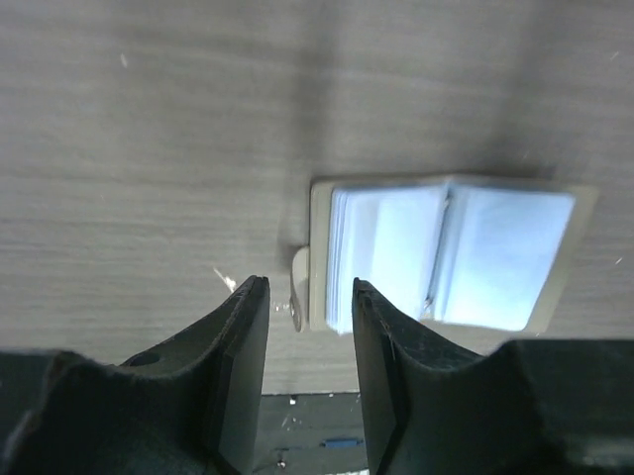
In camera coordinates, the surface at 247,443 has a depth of 0.10 metres.
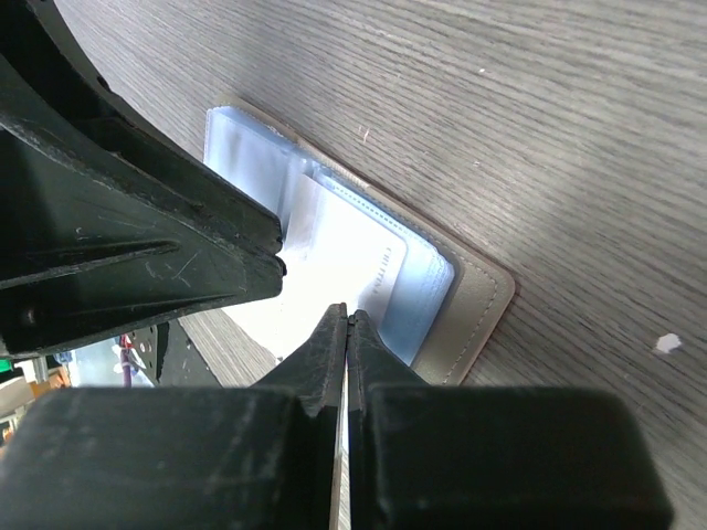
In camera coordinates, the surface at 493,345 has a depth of 0.12 metres.
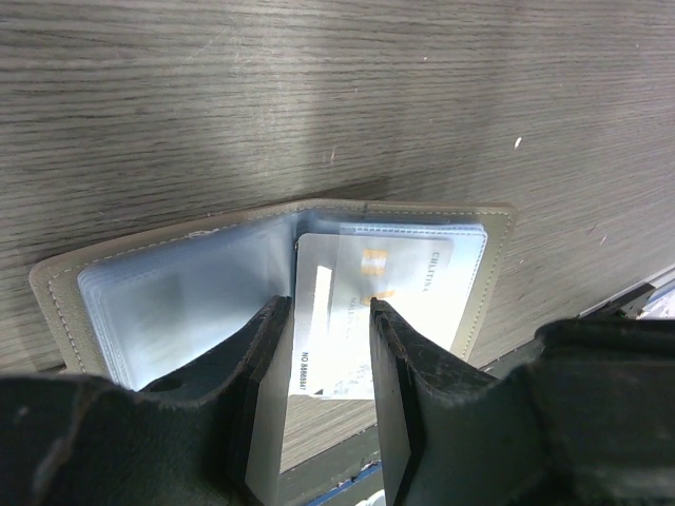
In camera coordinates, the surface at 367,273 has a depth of 0.15 metres.
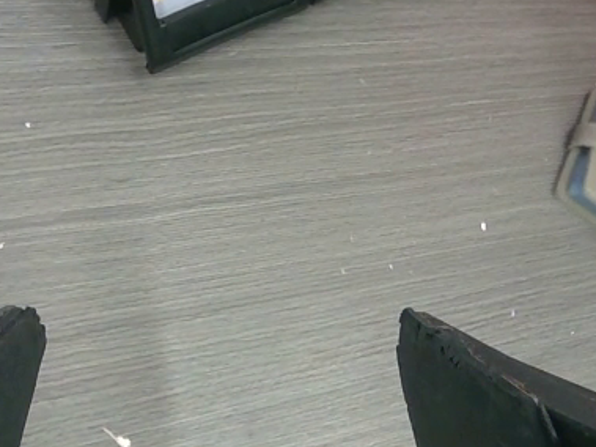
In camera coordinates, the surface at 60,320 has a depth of 0.32 metres.
